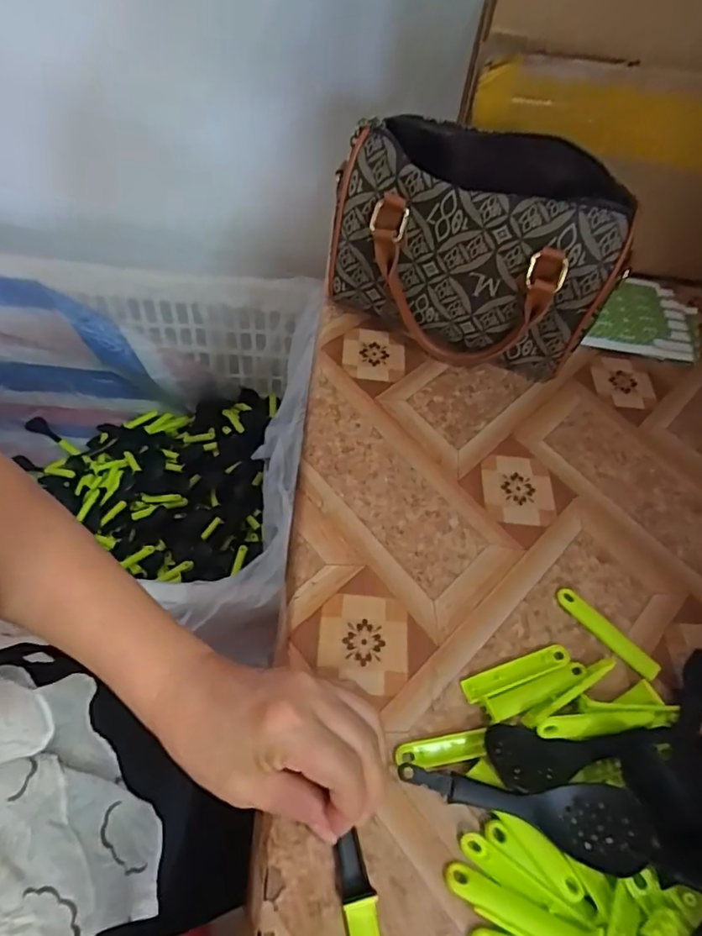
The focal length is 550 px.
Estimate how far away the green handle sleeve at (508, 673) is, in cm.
35.5
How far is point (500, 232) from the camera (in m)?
0.428
